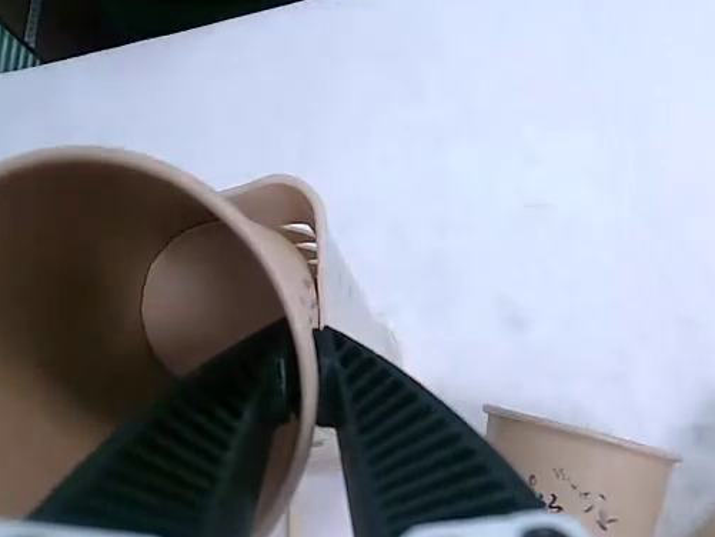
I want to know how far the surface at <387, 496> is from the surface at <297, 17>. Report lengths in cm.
about 41.2 cm
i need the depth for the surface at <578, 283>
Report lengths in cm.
about 32.7 cm
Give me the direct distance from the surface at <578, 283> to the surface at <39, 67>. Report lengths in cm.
about 42.4 cm
